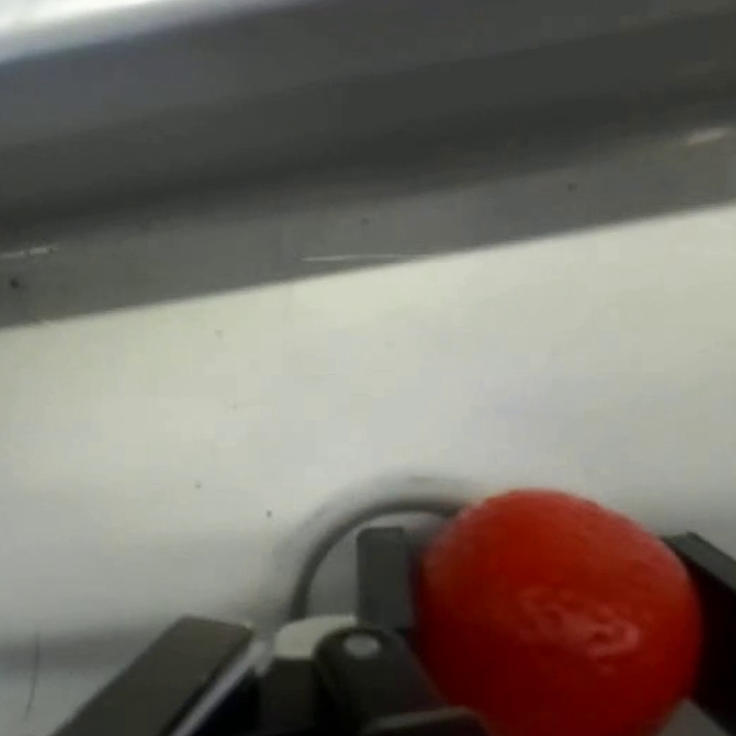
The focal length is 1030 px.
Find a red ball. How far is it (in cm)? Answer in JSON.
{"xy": [556, 597], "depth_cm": 13.6}
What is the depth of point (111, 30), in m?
0.104
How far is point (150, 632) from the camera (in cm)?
17.5
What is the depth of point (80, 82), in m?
0.114
